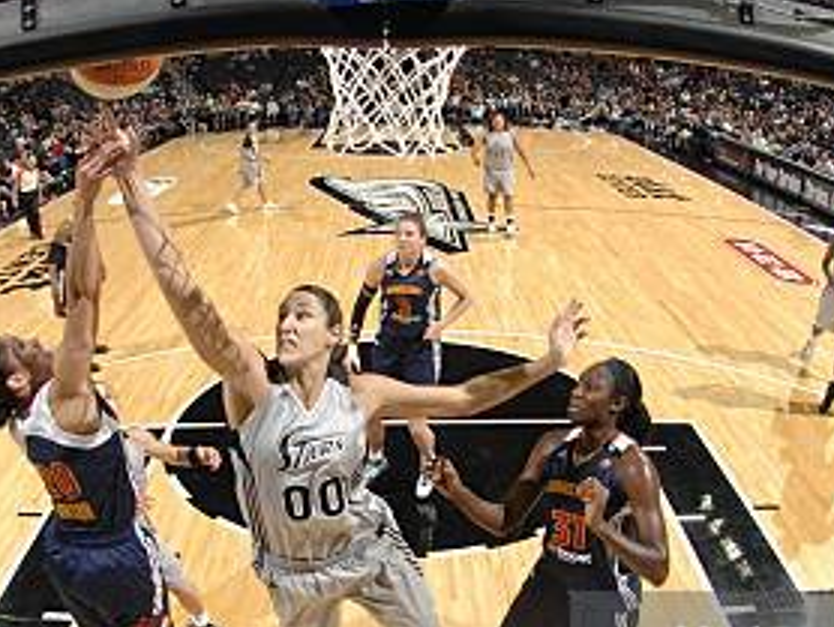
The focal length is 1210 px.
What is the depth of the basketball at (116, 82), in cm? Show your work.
Edge pixels: (69, 78), (162, 66)
True size ≈ 34.2 cm
Size in the image = √((162 - 69)² + (78 - 66)²) = 94 px
Depth = focal length × true size / size in the image = 1210 × 34.2 / 94 = 440.2 cm
